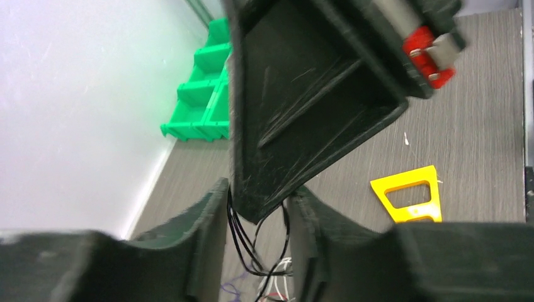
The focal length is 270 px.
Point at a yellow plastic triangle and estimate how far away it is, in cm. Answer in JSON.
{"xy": [423, 175], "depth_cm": 41.1}
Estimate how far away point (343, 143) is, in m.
0.104
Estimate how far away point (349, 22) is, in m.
0.081
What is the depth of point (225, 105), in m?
0.636
